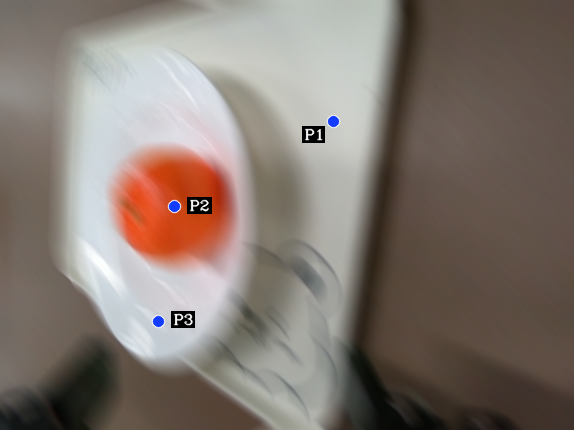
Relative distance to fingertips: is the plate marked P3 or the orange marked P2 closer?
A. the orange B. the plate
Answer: A
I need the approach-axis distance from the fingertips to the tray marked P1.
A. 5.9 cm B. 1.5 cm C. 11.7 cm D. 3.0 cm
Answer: A
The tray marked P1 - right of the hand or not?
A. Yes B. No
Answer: A
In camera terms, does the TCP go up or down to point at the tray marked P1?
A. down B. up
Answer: B
